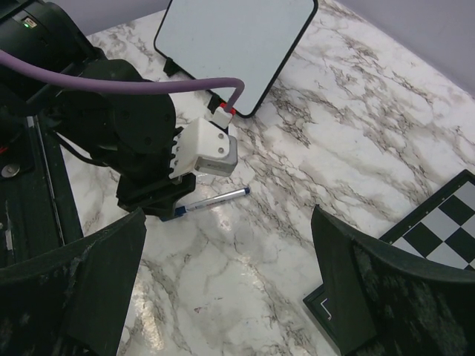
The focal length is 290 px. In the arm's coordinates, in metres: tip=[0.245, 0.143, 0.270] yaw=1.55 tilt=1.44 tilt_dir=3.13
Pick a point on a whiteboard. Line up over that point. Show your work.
Whiteboard: at (245, 40)
Where the gripper would land: (241, 306)
Gap right in the image: about 0.013 m
Gap up in the image: about 0.399 m
Image right, in the arm's axes = (cos(yaw), sin(yaw)) = (cos(1.55), sin(1.55)) = (0.021, 1.000)
Image up, in the arm's axes = (-sin(yaw), cos(yaw)) = (-1.000, 0.021)
Move = gap right * image right + gap up * image up = 0.013 * (0.021, 1.000) + 0.399 * (-1.000, 0.021) = (-0.399, 0.021) m
Target = tip + move = (0.245, 0.143) + (-0.399, 0.021) = (-0.154, 0.164) m
Length of the move = sqrt((-0.399)^2 + 0.021^2) = 0.400 m
Lined up to begin with (within 0.02 m)? 0.400 >= 0.02, so no
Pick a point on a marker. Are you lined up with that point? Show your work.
Marker: at (180, 211)
Where the gripper would land: (241, 306)
Gap right in the image: about -0.090 m
Gap up in the image: about 0.131 m
Image right, in the arm's axes = (cos(yaw), sin(yaw)) = (cos(1.55), sin(1.55)) = (0.021, 1.000)
Image up, in the arm's axes = (-sin(yaw), cos(yaw)) = (-1.000, 0.021)
Move = gap right * image right + gap up * image up = -0.090 * (0.021, 1.000) + 0.131 * (-1.000, 0.021) = (-0.133, -0.087) m
Target = tip + move = (0.245, 0.143) + (-0.133, -0.087) = (0.112, 0.056) m
Length of the move = sqrt((-0.133)^2 + (-0.087)^2) = 0.159 m
Lined up (within 0.02 m)? 0.159 >= 0.02, so no
